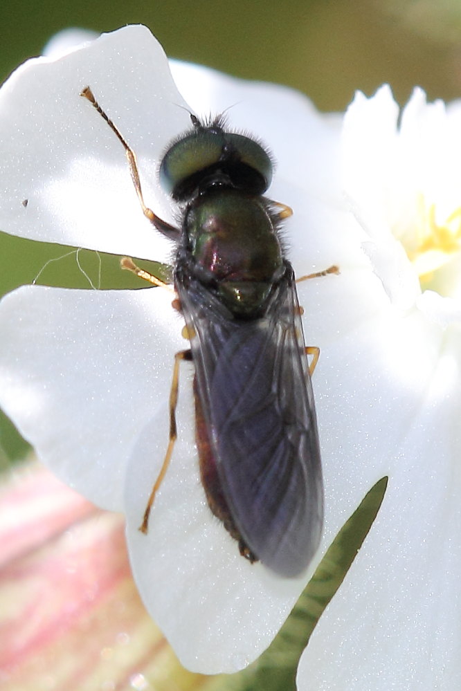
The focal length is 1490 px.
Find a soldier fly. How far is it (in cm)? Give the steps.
Position in the image: (240, 343)
Endpoints: (192, 115), (282, 575)
Span in pixels = sqrt((282 - 192)^2 + (575 - 115)^2) = 469 px
Physical span ≈ 1.0 cm
Depth = focal length * physical span / span in pixels = 1490 * 1.0 / 469 = 3.2 cm
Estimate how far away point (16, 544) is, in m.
0.037
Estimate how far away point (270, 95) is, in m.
0.043
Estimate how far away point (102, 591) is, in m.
0.037
